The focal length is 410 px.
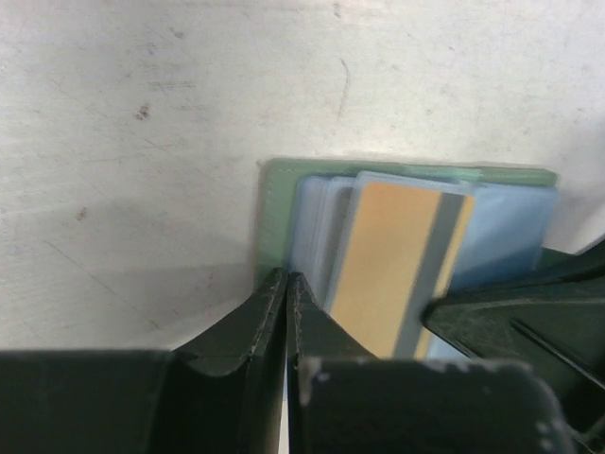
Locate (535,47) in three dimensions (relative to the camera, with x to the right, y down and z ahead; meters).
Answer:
(0.098, -0.075, 0.171)

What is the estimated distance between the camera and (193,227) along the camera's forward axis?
0.435 feet

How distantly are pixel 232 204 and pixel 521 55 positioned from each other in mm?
135

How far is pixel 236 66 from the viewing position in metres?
0.119

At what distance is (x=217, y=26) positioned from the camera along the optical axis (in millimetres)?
113

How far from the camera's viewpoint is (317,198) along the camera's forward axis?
0.144m

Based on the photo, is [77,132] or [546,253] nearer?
[77,132]

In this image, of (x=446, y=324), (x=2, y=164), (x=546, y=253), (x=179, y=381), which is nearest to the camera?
(x=179, y=381)

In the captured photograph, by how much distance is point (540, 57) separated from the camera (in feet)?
0.573

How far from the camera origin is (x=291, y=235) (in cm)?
15.1

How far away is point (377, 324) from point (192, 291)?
7.9cm

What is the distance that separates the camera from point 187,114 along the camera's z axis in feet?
0.387

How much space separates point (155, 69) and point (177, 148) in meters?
0.022

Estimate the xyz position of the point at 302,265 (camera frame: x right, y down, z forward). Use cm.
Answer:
(0.0, 1.4, 15.4)

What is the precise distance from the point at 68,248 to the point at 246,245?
5.5cm

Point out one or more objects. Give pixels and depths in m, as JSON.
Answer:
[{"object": "tan-gold card", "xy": [389, 265], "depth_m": 0.165}]

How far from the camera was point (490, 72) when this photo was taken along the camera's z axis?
0.540 feet

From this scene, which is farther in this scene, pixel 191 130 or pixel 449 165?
pixel 449 165
